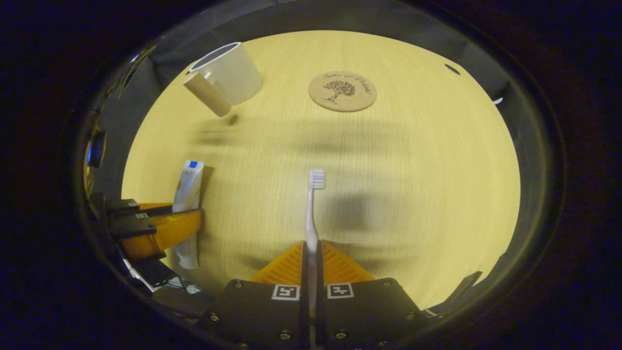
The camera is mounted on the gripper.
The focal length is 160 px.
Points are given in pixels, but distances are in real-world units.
Work out how far point [320, 150] is from point [256, 126].
3.9 in or so.
Of point [251, 108] and point [320, 150], which lies nearer to the camera?
Point [320, 150] is in front.
Tell which is farther away: point [379, 249] or point [256, 126].
Point [256, 126] is more distant.
